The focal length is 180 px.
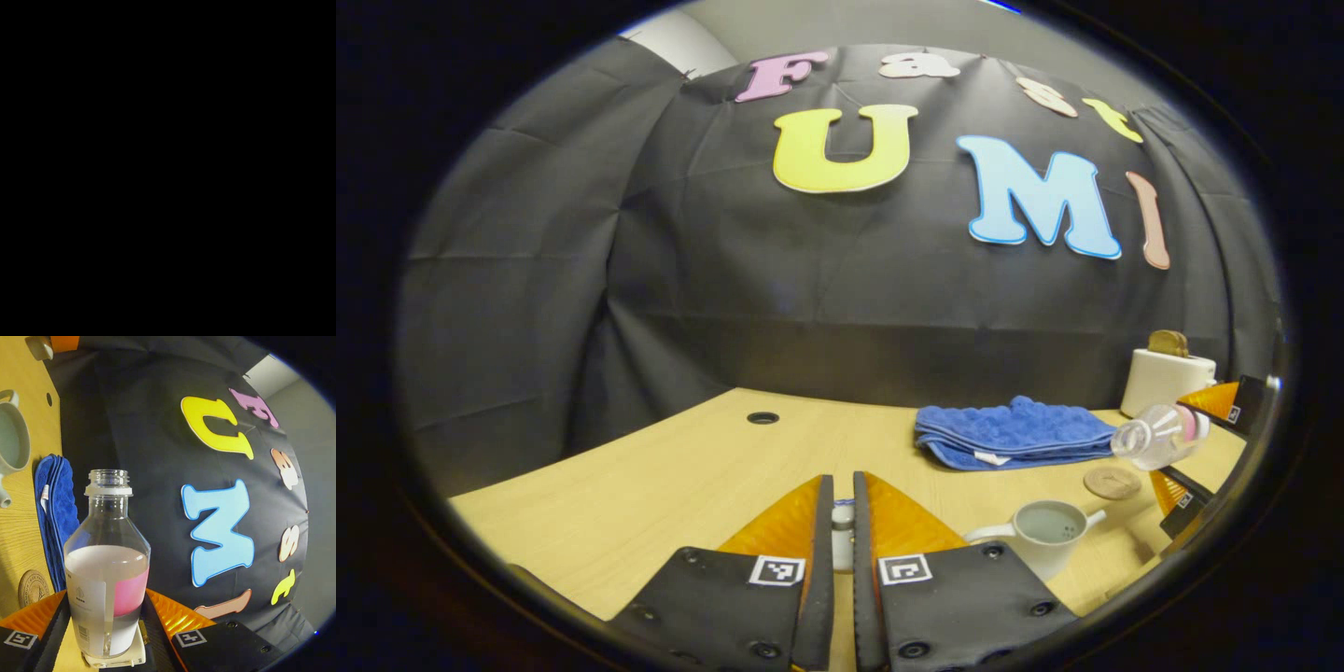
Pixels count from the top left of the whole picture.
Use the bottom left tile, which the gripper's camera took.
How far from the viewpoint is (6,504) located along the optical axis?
2.62 inches

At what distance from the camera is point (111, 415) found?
1.739ft

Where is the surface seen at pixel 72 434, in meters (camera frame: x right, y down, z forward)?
(-0.298, -0.280, 0.492)

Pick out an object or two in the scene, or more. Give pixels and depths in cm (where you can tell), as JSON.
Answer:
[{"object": "coaster", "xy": [33, 587], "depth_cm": 14.5}, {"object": "lid", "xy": [38, 344]}]

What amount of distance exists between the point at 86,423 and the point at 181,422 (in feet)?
1.112

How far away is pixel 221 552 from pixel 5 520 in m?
0.615

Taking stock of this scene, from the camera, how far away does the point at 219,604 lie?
1.898ft

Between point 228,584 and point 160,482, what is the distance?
493 millimetres

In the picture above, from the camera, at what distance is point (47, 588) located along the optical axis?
18.2cm

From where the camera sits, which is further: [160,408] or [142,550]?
[160,408]

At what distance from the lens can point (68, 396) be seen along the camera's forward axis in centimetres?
50.0

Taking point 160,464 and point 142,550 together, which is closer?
point 142,550

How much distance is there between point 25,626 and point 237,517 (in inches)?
26.32

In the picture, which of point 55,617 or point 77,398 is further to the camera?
point 77,398

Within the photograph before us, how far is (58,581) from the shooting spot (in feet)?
0.733

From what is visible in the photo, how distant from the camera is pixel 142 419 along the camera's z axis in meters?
0.554

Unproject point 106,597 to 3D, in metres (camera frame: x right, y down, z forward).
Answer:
(-0.030, 0.061, 0.082)

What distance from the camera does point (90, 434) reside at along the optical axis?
0.507 meters
